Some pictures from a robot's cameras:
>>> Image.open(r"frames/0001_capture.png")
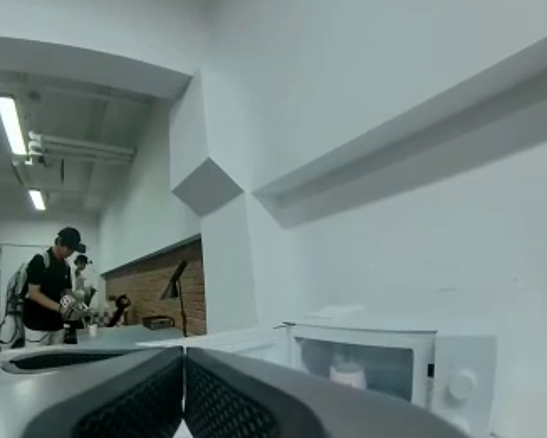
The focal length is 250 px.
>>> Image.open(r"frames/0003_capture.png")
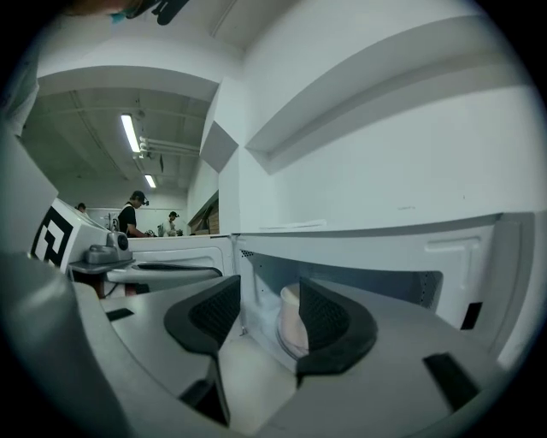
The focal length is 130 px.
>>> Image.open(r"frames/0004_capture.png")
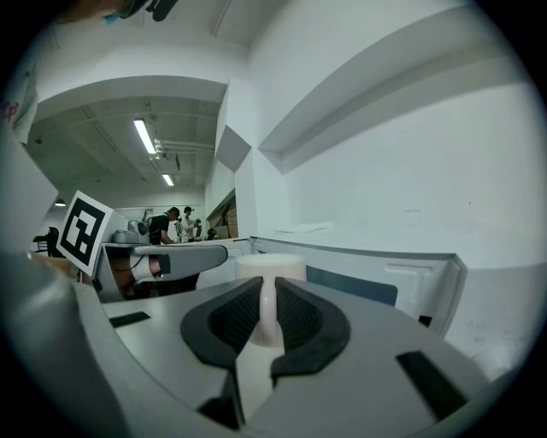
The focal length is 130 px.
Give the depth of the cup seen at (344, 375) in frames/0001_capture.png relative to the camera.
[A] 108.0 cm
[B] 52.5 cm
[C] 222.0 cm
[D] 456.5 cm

[B]

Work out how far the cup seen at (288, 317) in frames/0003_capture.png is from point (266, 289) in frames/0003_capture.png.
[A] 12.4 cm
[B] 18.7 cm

[A]

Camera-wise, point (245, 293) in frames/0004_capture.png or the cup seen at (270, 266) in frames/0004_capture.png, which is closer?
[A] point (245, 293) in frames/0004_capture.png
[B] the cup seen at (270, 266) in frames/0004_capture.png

[A]

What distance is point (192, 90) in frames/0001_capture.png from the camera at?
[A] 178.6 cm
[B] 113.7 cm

[B]

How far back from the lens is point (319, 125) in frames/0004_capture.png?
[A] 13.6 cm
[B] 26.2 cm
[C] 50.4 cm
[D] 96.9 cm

[C]

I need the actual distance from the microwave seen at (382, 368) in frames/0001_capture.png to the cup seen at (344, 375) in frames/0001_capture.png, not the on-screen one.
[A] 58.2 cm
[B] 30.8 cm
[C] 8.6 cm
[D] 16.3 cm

[C]

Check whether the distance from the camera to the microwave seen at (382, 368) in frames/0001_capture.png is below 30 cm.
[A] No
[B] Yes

[A]

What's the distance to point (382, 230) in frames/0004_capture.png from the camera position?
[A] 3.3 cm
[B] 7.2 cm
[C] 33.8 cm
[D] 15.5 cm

[C]

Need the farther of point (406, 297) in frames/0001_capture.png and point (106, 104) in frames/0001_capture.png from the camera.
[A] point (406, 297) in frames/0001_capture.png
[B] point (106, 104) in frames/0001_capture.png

[B]

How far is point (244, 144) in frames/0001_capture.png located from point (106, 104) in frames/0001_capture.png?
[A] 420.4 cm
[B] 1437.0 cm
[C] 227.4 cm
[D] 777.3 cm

[C]

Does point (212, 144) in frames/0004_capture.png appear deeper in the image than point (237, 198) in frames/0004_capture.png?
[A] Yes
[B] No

[A]

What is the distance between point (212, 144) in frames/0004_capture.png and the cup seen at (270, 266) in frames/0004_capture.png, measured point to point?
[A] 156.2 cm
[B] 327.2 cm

[B]

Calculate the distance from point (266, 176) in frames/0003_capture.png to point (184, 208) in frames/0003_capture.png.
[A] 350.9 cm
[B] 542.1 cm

[B]

